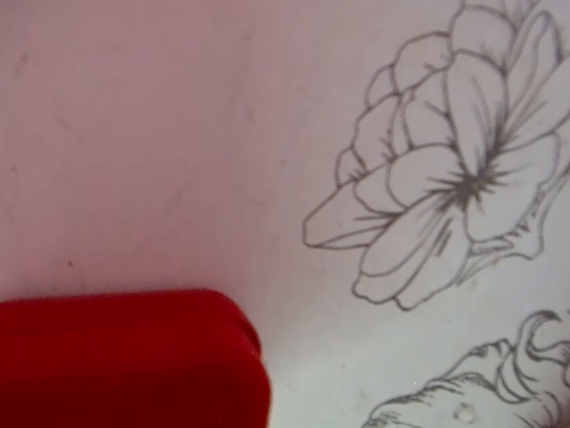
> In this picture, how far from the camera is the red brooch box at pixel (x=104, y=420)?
6.9cm
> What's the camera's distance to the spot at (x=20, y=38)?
6.3cm
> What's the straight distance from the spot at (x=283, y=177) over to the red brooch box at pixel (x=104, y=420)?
5.0cm
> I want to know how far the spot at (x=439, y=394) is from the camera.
13.2cm
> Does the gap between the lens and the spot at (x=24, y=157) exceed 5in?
no
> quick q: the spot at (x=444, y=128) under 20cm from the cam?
yes
